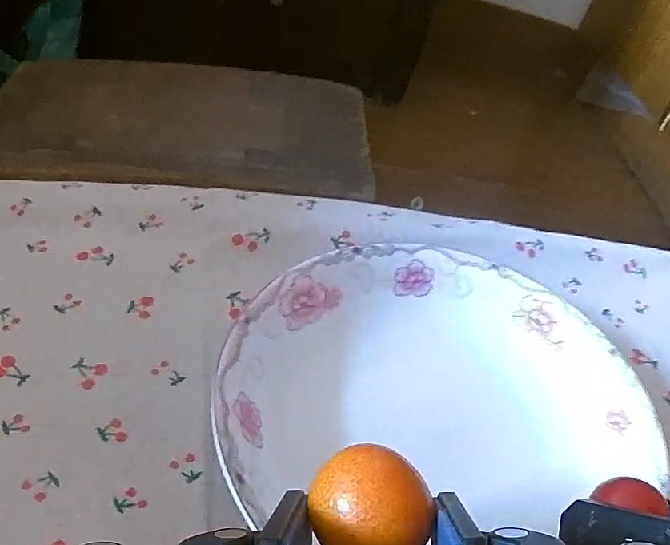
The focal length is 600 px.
<question>How far from the camera would you say the spot at (125, 18) is?</question>
<answer>83.0 centimetres</answer>
<question>Depth check: is the spot at (518, 42) in front of the spot at (360, 5) from the camera's point of view?</question>
<answer>No</answer>
<question>For this image, is the spot at (278, 429) less than 50 centimetres away from the camera?</question>
<answer>Yes</answer>
<question>Can you tell how far the spot at (503, 11) is from the camera?</question>
<answer>122.9 centimetres</answer>
<question>Estimate how far from the lens the spot at (404, 149) is.</question>
<answer>90.3 centimetres</answer>
<question>Please compute the straight-line distance between the spot at (503, 11) and the spot at (35, 57).</question>
<answer>96.6 centimetres</answer>
